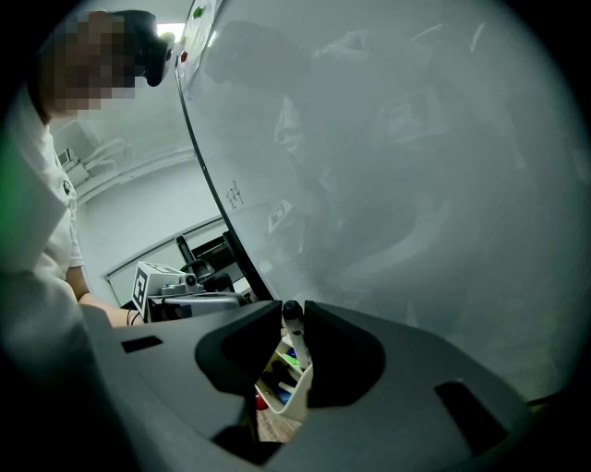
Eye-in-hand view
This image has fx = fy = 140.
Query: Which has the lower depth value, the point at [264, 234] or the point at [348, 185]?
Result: The point at [348, 185].
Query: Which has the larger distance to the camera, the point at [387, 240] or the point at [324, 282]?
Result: The point at [324, 282].
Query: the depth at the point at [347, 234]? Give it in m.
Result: 0.079 m.
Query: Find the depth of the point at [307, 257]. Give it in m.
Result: 0.113 m.
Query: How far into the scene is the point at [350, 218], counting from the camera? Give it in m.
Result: 0.073 m.
